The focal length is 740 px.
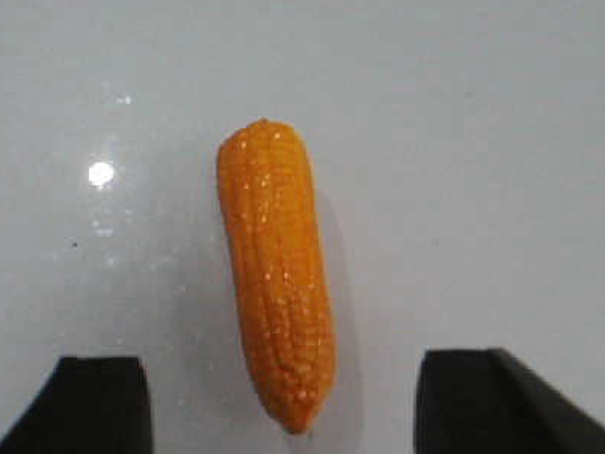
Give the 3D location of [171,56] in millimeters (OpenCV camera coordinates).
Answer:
(-72, -94, 402)

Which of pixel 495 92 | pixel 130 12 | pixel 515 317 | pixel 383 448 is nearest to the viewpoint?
pixel 383 448

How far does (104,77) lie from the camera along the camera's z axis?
1.305 feet

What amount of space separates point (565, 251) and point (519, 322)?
0.042m

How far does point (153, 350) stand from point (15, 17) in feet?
0.702

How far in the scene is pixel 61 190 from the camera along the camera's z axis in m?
0.371

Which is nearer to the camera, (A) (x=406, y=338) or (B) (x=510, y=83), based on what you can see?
(A) (x=406, y=338)

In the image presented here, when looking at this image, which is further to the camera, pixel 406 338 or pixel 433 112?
pixel 433 112

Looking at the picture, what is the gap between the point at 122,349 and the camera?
0.339 m

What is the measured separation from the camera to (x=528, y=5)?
16.18 inches

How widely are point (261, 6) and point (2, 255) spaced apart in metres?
0.194

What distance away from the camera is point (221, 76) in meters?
0.397

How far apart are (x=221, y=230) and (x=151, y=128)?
70 mm

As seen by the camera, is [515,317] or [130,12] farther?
[130,12]

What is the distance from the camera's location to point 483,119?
383mm

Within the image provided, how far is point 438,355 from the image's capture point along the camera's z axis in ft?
0.360

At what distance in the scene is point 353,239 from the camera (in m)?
0.358

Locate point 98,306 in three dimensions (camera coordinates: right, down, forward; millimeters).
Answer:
(-96, 38, 347)

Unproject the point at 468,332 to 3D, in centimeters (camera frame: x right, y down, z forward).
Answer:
(7.4, 4.7, 34.0)

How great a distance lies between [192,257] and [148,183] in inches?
1.85

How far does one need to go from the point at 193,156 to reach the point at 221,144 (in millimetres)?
15

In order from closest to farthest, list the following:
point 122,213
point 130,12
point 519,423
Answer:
point 519,423 → point 122,213 → point 130,12

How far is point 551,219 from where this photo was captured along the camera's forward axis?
14.19 inches
